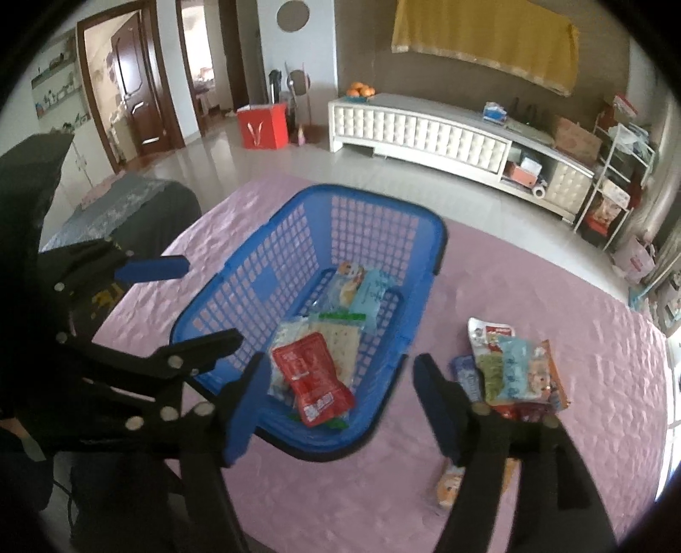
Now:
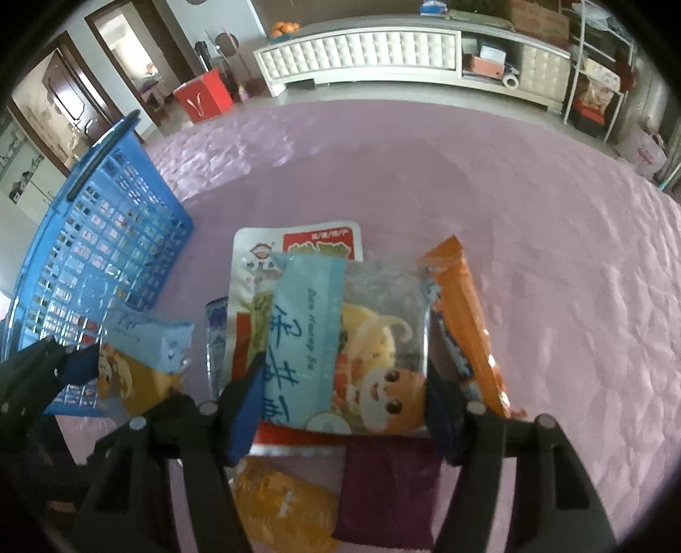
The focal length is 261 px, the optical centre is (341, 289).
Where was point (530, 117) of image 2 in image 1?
[547, 225]
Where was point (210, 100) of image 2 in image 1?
[270, 134]
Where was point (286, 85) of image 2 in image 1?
[345, 144]
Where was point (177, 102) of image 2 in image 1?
[222, 119]
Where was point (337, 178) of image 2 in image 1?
[495, 296]
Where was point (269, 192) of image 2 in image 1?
[460, 293]
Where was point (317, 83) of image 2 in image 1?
[376, 153]
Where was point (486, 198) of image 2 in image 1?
[553, 320]
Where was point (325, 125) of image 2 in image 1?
[476, 251]
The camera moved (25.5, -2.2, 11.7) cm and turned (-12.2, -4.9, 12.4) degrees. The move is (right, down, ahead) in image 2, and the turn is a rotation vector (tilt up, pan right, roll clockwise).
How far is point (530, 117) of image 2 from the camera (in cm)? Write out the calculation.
In image 1: (547, 225)
Lens distortion: too large to triangulate
Estimated depth ≈ 80.4 cm
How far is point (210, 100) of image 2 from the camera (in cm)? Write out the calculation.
In image 1: (270, 134)
Lens distortion: too large to triangulate
Estimated depth ≈ 130.9 cm
